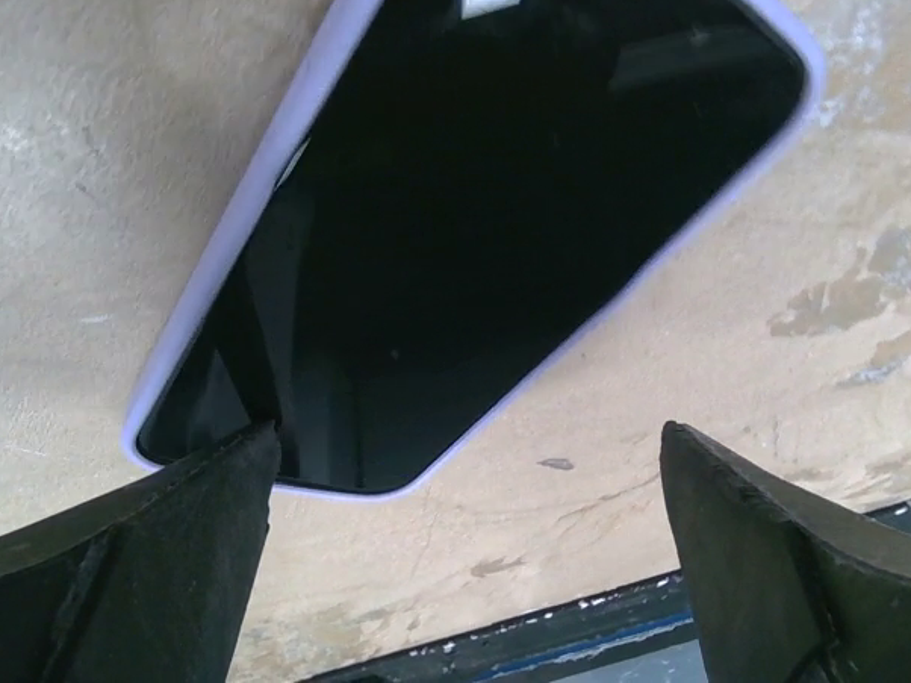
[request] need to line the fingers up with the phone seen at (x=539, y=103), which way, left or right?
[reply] It's right for the phone seen at (x=539, y=103).
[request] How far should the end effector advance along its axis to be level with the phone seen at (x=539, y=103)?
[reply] 1.9 centimeters from the fingertips.
